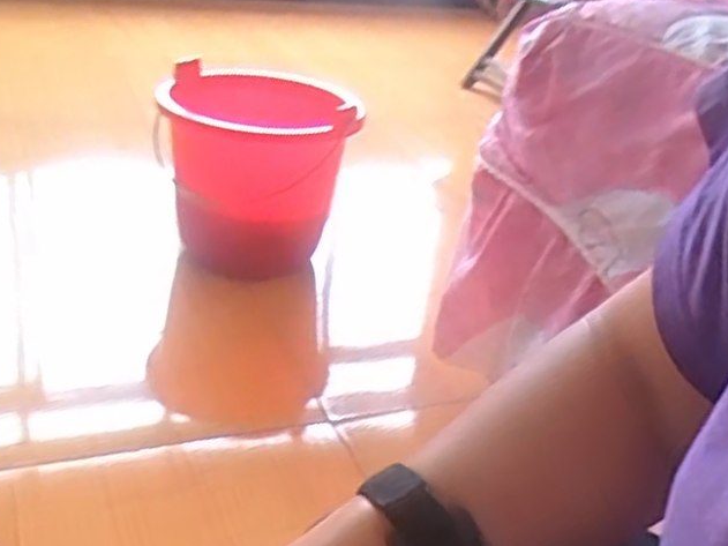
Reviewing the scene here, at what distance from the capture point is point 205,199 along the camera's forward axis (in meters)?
1.253

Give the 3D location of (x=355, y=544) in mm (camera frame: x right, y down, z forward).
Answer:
(-4, 114, 354)

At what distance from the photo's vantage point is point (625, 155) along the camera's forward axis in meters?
0.847

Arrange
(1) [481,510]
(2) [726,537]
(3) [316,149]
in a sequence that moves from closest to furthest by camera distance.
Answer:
1. (2) [726,537]
2. (1) [481,510]
3. (3) [316,149]

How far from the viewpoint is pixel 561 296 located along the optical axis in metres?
0.944

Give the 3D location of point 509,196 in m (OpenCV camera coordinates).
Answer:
(0.173, -0.092, 1.018)

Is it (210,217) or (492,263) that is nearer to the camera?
(492,263)

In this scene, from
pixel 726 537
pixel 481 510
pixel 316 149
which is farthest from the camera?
pixel 316 149

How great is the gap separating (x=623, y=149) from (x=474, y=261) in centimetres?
26.6

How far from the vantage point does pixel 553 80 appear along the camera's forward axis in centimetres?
91.8

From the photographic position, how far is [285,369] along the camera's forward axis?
150.2 cm

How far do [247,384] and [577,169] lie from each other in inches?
31.20

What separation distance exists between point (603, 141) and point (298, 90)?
0.789 m

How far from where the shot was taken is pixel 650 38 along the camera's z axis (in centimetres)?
84.7

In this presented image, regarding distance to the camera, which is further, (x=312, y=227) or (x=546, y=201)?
(x=312, y=227)

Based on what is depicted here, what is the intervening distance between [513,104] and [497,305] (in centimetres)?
25.1

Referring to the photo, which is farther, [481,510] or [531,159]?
[531,159]

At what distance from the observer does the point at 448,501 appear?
1.169 ft

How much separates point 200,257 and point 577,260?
2.063ft

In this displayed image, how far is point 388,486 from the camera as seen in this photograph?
36.1 cm

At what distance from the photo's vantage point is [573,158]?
2.973ft

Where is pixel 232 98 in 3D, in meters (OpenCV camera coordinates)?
(-0.230, -0.304, 1.435)

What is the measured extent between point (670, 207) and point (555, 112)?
0.188 metres
